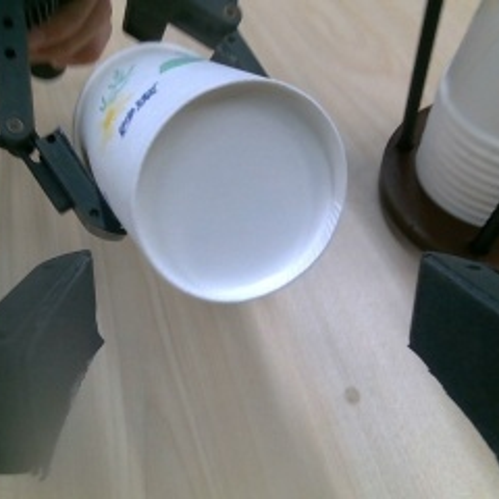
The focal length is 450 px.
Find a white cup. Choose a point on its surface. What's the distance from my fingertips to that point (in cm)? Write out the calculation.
Where the fingertips would meet: pixel (248, 275), depth ≈ 11.2 cm
White cup: pixel (213, 150), depth ≈ 10.0 cm
Ahead = object depth - fingertip depth = 10.0 - 11.2 = -1.2 cm
Right of the fingertips ≈ -0.9 cm
Down from the fingertips ≈ -2.8 cm
Total distance = sqrt(ahead^2 + right^2 + down^2) = sqrt((-1.2)^2 + (-0.9)^2 + (-2.8)^2) = 3.2 cm
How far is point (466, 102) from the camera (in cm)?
16.5
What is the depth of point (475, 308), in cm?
7.6
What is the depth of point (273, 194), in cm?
10.8
